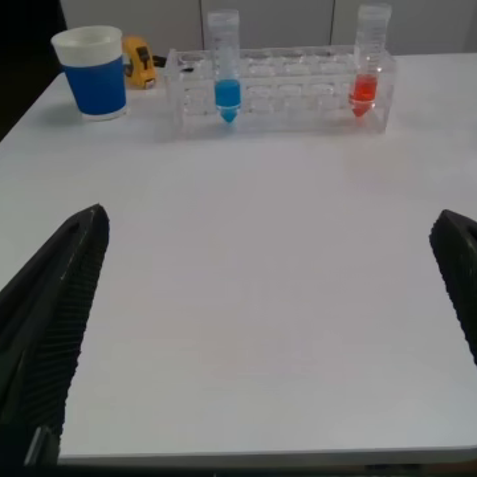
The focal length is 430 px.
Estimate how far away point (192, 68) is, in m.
0.460
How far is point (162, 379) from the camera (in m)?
0.247
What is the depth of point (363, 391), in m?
0.236
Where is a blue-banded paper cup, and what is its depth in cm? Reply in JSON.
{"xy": [88, 45], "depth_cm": 45.5}
